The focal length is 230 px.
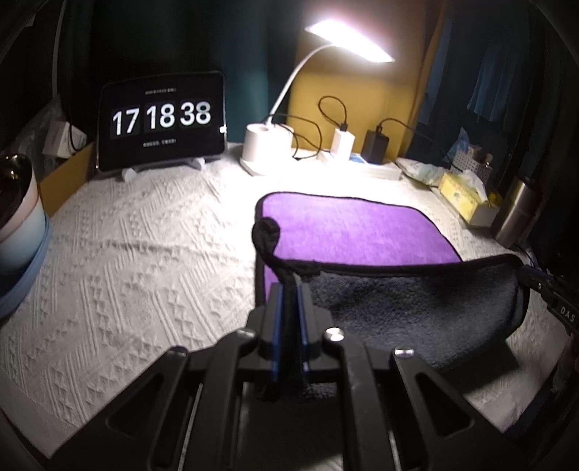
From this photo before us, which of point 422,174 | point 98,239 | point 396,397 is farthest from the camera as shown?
point 422,174

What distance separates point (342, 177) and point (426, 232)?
196 mm

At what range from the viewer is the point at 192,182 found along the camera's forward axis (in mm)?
328

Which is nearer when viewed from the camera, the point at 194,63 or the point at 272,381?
the point at 272,381

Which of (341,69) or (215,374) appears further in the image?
(341,69)

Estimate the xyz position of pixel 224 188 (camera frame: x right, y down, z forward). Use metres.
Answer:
(-0.099, -0.072, 0.330)

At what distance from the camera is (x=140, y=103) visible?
29.3 cm

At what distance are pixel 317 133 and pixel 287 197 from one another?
22.7cm

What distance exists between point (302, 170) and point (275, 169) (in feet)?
0.20

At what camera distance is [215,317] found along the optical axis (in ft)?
0.58

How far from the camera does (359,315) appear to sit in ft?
0.46

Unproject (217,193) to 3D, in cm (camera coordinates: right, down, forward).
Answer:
(-10.6, -6.2, 31.6)

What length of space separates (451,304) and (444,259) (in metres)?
0.16

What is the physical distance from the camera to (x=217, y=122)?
0.37 meters

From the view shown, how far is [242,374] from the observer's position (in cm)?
6.3

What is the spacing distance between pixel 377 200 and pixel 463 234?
7.92 inches

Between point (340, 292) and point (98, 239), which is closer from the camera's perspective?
point (340, 292)

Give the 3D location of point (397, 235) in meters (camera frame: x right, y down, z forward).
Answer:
(0.157, 0.000, 0.301)

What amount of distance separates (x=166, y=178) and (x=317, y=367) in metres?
0.37

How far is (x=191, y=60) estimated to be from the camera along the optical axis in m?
0.32

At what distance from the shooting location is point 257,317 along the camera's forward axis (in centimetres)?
9.0

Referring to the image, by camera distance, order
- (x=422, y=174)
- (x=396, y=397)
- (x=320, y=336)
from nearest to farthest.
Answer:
1. (x=396, y=397)
2. (x=320, y=336)
3. (x=422, y=174)

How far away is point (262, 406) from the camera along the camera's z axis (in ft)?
0.41
